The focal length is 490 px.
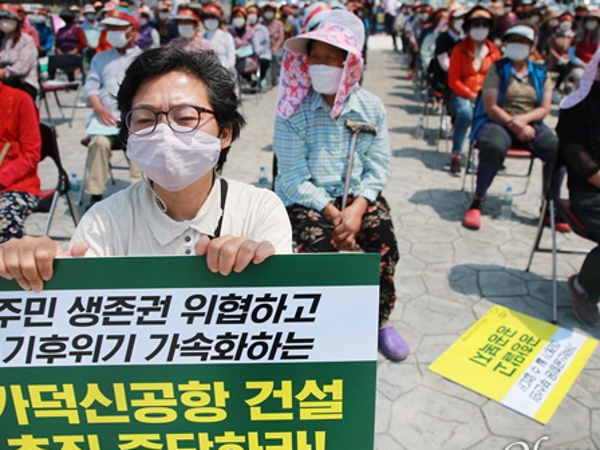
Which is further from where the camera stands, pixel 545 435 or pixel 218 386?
pixel 545 435

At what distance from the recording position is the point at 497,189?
5.93 metres

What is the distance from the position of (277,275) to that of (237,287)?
4.1 inches

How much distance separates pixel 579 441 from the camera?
8.09ft

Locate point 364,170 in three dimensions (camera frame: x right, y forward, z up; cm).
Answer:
(43, 324, 36)

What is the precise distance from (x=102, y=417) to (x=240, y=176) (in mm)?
5175

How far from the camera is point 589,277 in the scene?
3.25 metres

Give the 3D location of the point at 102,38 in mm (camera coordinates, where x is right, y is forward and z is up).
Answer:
(-3210, 8273, 3044)

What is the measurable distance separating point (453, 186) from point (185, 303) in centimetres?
536

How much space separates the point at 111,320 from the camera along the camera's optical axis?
1243mm

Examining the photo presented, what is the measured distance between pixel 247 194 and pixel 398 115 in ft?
28.4

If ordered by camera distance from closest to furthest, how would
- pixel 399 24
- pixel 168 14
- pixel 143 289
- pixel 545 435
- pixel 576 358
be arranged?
pixel 143 289
pixel 545 435
pixel 576 358
pixel 168 14
pixel 399 24

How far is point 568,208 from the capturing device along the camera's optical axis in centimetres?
354

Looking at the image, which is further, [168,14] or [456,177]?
[168,14]

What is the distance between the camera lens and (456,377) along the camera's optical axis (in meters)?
2.91

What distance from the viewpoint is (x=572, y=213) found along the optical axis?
3484mm

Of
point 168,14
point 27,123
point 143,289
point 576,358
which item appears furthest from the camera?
point 168,14

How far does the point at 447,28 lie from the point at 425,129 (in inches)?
66.6

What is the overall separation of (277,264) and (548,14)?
1452cm

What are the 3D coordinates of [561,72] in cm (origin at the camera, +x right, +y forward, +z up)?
(574, 1054, 333)

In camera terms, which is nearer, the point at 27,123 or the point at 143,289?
the point at 143,289

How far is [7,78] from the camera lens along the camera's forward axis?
6827 millimetres

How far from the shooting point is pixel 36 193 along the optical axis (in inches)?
149
